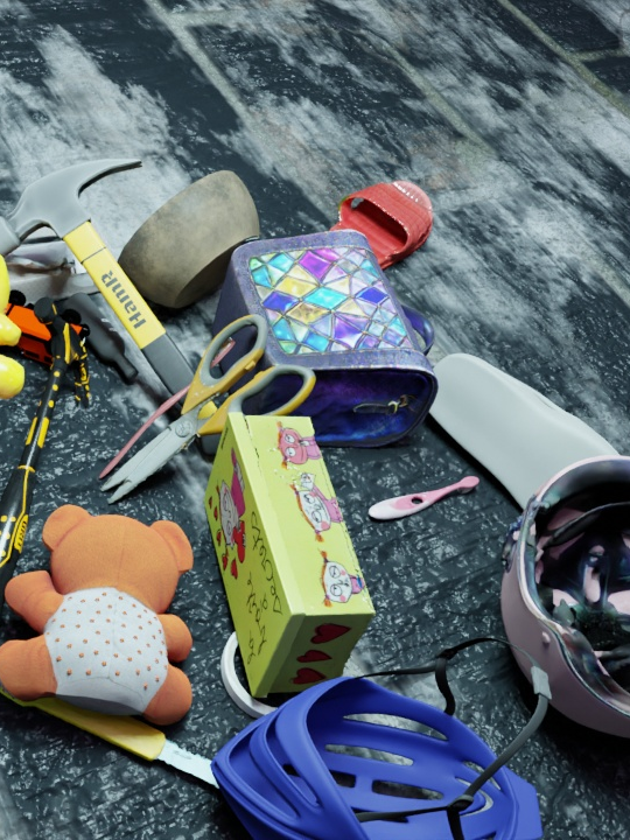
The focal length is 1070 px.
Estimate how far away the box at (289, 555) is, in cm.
91.2
